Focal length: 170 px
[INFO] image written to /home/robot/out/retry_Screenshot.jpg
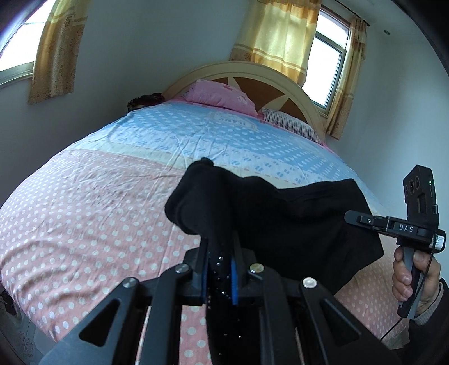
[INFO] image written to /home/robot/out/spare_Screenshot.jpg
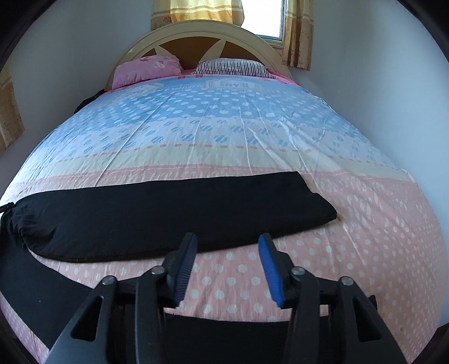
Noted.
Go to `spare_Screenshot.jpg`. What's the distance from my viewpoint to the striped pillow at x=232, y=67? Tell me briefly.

Looks like 1.07 m.

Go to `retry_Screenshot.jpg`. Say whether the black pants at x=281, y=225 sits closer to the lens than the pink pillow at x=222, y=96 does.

yes

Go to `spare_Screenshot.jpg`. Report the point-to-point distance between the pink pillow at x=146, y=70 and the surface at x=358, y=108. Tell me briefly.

Close to 1.89 m.

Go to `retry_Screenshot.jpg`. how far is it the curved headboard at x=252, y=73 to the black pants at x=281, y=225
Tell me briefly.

~1.81 m

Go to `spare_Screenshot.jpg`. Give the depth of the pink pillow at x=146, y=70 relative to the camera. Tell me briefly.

Roughly 0.95 m from the viewpoint.

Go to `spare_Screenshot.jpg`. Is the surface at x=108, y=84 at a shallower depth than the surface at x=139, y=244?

no

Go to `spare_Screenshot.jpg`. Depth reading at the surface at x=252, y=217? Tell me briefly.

Maybe 0.22 m.

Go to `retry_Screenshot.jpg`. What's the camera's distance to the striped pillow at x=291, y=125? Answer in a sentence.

I'd estimate 1.42 m.

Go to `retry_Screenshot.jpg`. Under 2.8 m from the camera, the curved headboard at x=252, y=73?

yes

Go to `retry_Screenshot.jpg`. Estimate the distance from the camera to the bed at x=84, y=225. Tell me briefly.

Approximately 0.20 m.

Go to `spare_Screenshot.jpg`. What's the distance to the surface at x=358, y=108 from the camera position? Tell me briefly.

Somewhere near 1.16 m.

